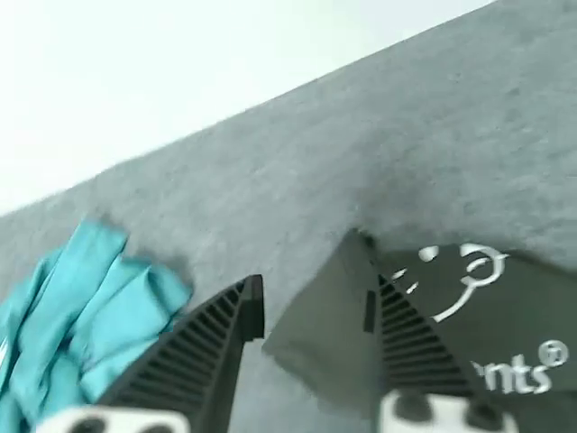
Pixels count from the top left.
**Now determine: the surface at (29,357) or the surface at (420,22), which is farther from the camera?**
The surface at (420,22)

**Now determine: the teal shirt at pixel (82,316) or the surface at (82,174), which is farther from the camera?**
The surface at (82,174)

**Tell me the distance from the viewpoint to the surface at (182,237).**
355 millimeters

**Taking 240 millimeters as the threshold, is the surface at (464,95) beyond it from the camera? (yes/no)**
Yes

**The surface at (214,41) — depth?**
328 millimeters

**How much distance separates the camera from the surface at (479,42)?**
364 millimeters

